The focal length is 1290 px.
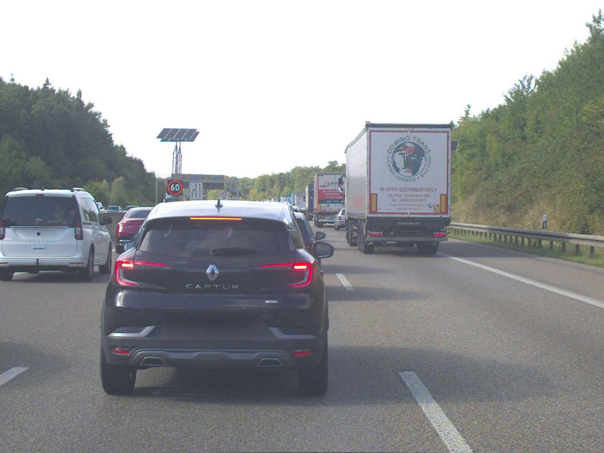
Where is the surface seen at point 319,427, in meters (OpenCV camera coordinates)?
(0.12, 1.39, 9.04)

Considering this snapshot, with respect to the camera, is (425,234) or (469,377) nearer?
(469,377)

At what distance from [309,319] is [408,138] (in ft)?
96.4

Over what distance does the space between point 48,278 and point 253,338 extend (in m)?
17.2

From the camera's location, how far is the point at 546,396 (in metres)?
10.5

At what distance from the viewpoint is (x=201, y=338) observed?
9563 mm

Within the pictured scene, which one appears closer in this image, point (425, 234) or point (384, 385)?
point (384, 385)

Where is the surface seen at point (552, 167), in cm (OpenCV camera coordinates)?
(1330, -315, 6867)

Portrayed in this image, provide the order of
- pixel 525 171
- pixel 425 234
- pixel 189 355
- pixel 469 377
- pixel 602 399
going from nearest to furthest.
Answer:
pixel 189 355, pixel 602 399, pixel 469 377, pixel 425 234, pixel 525 171

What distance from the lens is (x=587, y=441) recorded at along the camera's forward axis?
27.9 ft

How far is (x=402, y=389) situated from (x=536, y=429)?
184cm

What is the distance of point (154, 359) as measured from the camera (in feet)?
31.2

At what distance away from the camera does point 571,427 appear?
29.7 ft

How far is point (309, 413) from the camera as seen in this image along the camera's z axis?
9595mm

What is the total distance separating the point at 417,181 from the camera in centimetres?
3858

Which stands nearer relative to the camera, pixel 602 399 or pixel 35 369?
pixel 602 399

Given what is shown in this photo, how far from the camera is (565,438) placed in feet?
28.6

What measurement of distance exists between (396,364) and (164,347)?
3731 mm

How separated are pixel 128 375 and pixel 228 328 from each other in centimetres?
86

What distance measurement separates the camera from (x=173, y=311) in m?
9.41

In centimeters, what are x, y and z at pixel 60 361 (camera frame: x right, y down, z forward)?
(-234, 129, 1255)

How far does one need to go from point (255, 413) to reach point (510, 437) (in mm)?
1937

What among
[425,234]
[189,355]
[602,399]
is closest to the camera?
[189,355]
